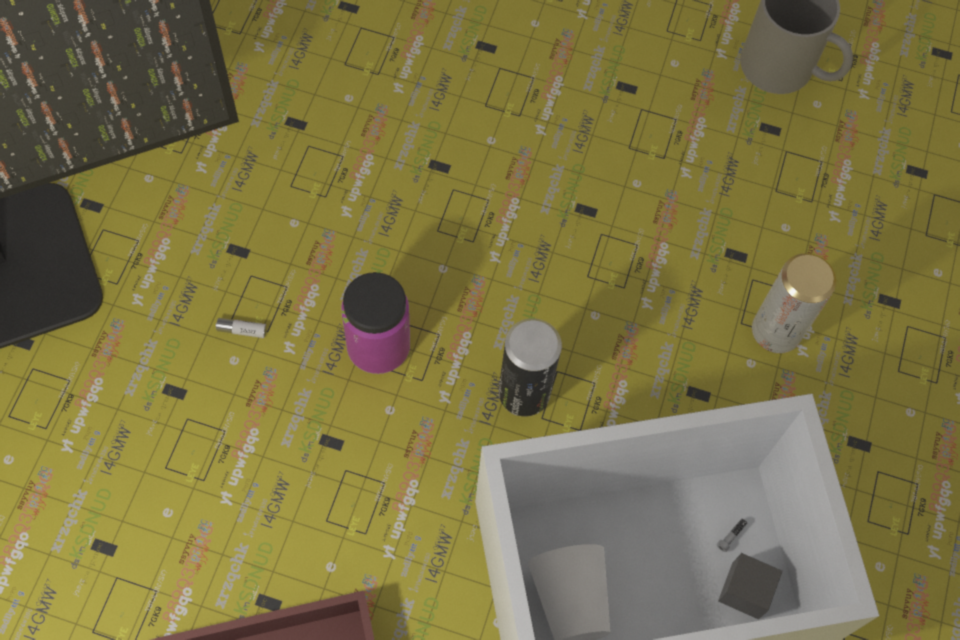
Q1. What's the as-the-crow-flies distance from the bolt at column 731, row 536 to point column 798, row 536? Answer in m.
A1. 0.07 m.

Q2. For this image, is the camera closer to point column 237, row 628 or not, when compared with the mug at column 788, row 52?
A2. Yes.

Q3. Measure the straight-line distance from point column 631, row 501 to the battery at column 241, row 327. Answer in m.
A3. 0.43 m.

